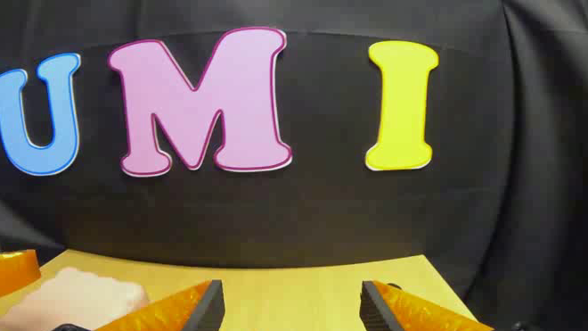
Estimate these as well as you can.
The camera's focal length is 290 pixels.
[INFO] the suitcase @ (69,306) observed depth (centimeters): 34.4
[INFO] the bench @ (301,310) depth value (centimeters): 53.7
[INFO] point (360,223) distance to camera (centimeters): 63.0
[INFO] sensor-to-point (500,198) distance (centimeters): 64.9
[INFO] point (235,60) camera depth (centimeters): 50.5
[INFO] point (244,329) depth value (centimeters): 48.0
